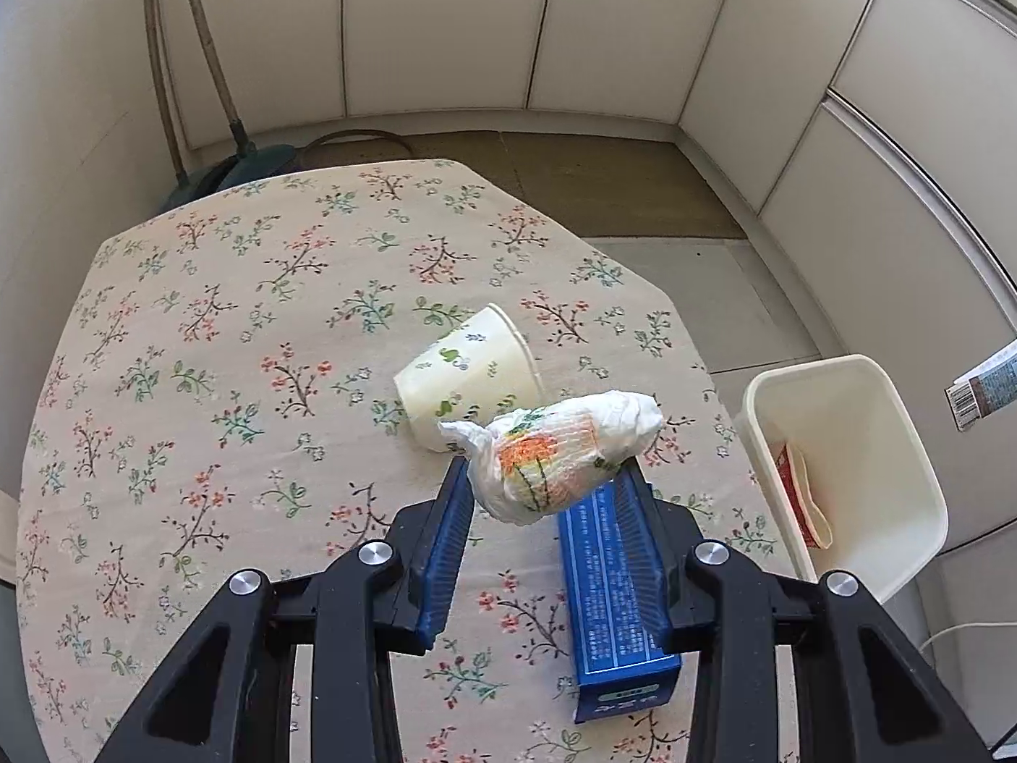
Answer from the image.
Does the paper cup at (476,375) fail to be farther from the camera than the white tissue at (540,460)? No
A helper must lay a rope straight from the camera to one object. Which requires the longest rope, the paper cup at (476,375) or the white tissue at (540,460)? The paper cup
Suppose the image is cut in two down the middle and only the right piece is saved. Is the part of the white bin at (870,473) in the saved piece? Yes
